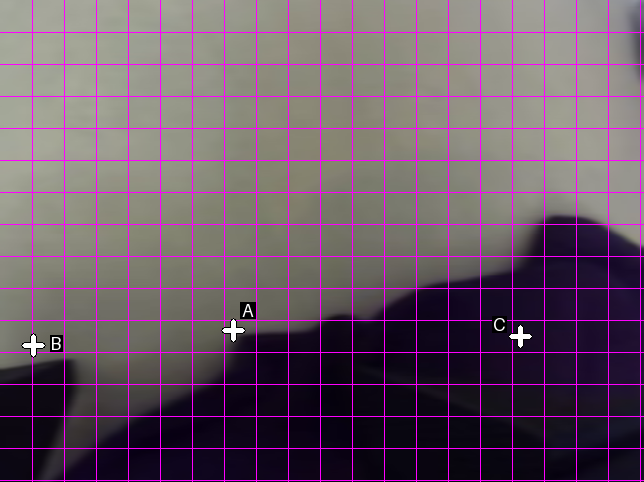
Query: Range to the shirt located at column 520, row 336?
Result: 13.9 cm
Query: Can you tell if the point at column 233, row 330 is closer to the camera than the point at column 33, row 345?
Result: no
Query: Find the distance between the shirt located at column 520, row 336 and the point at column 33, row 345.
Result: 14.9 cm
